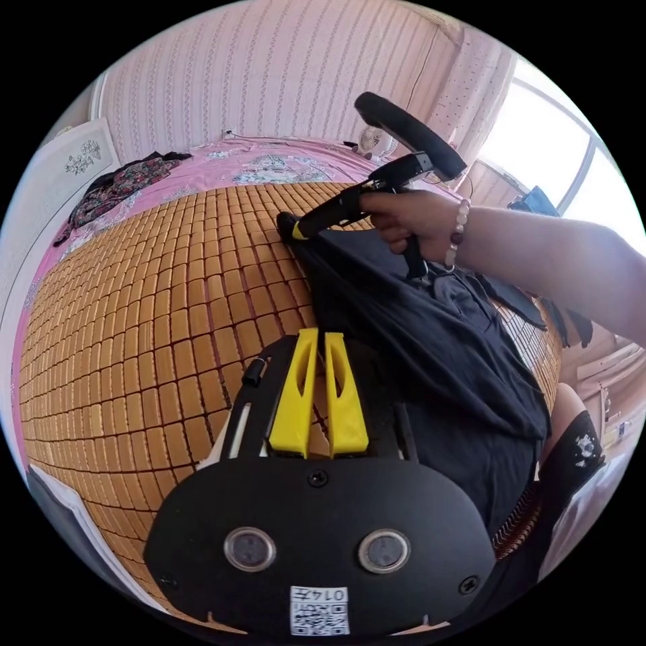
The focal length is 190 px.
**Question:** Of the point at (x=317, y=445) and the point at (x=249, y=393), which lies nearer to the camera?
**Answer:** the point at (x=249, y=393)

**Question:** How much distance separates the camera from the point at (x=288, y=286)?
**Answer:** 19.7 centimeters

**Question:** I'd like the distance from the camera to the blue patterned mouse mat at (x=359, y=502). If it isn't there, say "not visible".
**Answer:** not visible

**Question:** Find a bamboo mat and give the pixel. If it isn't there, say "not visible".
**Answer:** (x=155, y=324)

